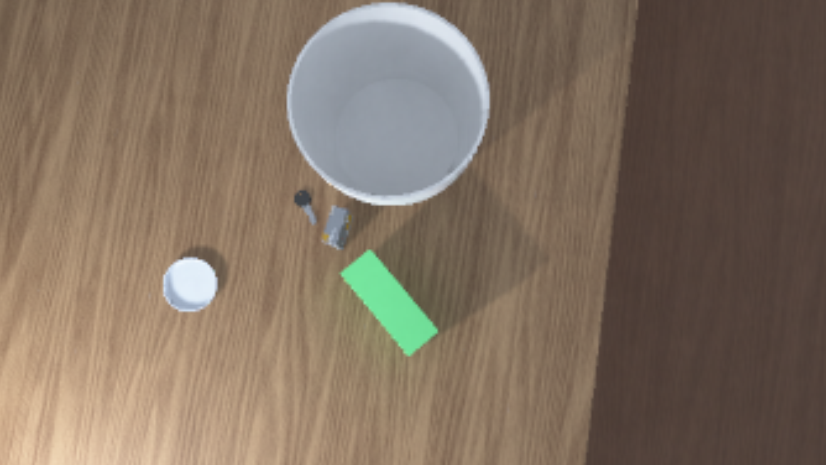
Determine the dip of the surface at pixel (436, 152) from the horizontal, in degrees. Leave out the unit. 1
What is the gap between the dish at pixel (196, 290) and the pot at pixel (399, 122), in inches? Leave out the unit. 6.6
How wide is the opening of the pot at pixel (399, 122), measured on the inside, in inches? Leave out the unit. 7.0
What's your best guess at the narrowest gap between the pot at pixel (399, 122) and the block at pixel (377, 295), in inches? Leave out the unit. 1.8
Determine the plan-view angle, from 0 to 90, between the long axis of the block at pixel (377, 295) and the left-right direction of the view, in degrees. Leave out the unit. 50
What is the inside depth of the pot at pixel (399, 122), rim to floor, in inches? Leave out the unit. 5.4
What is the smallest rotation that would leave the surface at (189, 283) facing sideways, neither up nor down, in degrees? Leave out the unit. 90
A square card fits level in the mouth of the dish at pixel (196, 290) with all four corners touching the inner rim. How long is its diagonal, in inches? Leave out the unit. 2.2
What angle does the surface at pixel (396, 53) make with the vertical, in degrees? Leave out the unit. 12
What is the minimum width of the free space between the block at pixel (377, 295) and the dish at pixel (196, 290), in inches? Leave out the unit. 5.4
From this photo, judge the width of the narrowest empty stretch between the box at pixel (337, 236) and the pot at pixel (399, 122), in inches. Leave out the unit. 0.6
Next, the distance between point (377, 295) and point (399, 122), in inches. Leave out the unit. 7.8
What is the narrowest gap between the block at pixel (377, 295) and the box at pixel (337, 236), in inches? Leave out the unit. 1.0
